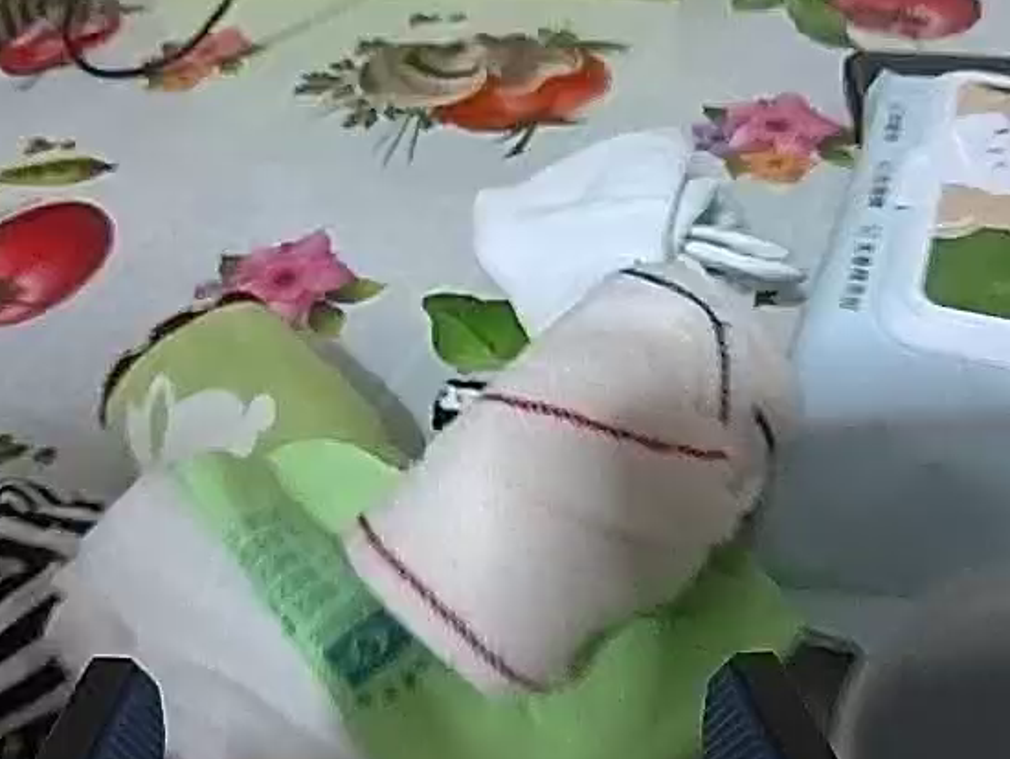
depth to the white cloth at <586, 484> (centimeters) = 17
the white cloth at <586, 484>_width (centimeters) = 5
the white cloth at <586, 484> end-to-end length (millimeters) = 75
